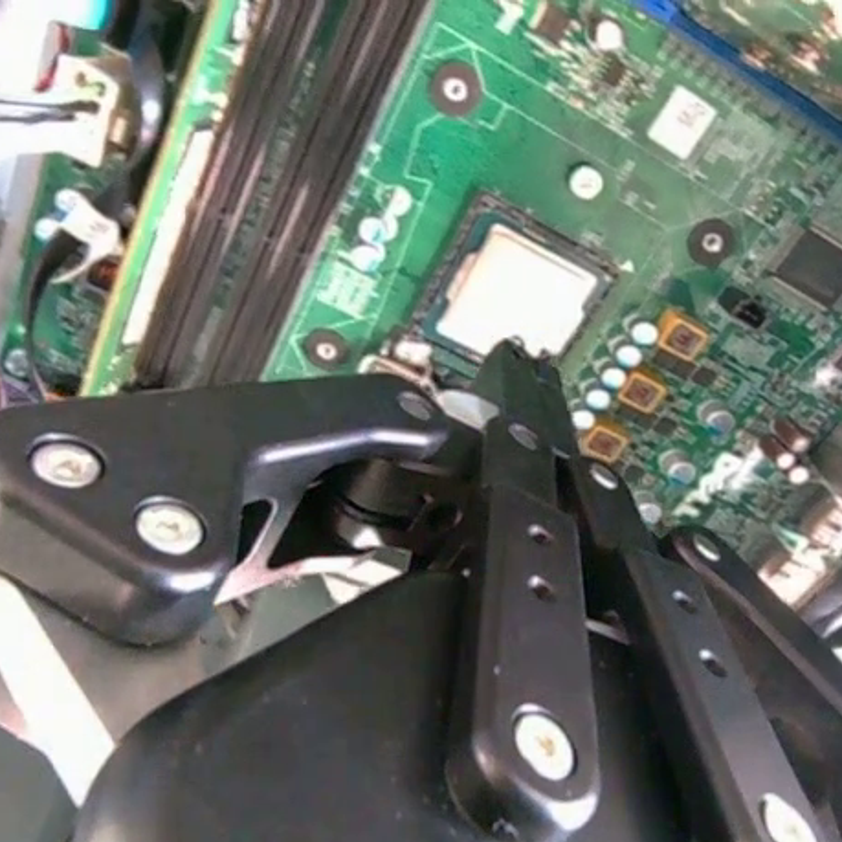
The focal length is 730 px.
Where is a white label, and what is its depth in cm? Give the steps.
Location: (686, 118)
Endpoints: (663, 110), (702, 136)
Apparent span = sqrt((702 - 663)**2 + (136 - 110)**2) = 47 px
Actual span ~ 1.2 cm
Depth = focal length * actual span / apparent span = 730 * 1.2 / 47 = 18.6 cm
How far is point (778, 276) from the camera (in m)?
0.192
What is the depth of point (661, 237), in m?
0.189
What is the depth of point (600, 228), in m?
0.187
